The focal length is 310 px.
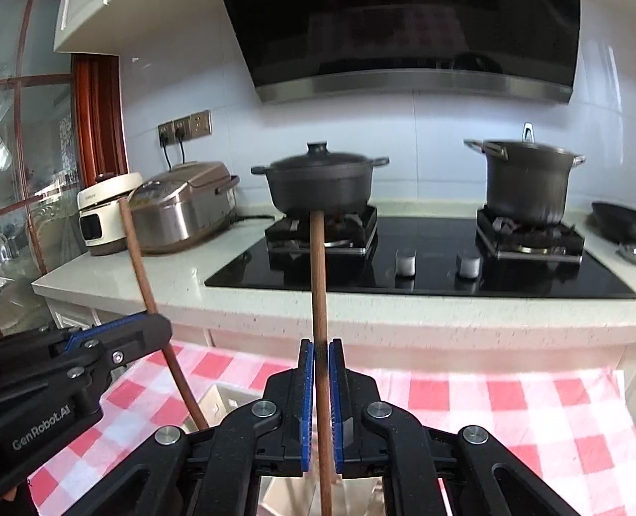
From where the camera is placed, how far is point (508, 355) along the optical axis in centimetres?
34.9

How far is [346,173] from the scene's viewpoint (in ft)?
1.866

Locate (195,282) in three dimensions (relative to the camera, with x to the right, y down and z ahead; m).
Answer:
(-0.235, 0.045, 0.555)

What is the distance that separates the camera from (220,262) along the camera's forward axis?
2.086 feet

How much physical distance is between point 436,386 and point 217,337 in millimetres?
364

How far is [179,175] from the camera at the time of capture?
29.03 inches

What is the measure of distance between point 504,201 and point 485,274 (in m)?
0.177

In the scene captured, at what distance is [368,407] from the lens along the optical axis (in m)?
0.079

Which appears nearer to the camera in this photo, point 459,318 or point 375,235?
point 459,318

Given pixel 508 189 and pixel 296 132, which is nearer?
pixel 508 189

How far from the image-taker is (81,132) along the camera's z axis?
37.08 inches

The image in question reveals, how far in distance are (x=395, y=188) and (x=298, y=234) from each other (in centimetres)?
41.2

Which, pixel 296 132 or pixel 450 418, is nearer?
pixel 450 418

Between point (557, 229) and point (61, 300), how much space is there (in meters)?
1.225

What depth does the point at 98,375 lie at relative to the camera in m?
0.085

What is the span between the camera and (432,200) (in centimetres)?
86.8

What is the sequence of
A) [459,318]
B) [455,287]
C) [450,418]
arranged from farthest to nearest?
[455,287] > [459,318] > [450,418]

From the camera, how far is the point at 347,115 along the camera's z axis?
0.846m

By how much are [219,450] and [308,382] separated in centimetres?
3.9

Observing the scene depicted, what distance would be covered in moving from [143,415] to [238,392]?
26.8 cm

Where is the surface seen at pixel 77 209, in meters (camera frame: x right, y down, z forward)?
(-1.164, -0.256, 1.140)

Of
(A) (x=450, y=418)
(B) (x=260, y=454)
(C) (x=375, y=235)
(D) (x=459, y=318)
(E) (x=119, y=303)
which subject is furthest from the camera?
(C) (x=375, y=235)

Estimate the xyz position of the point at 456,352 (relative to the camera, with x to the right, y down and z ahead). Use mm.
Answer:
(187, 126, 371)
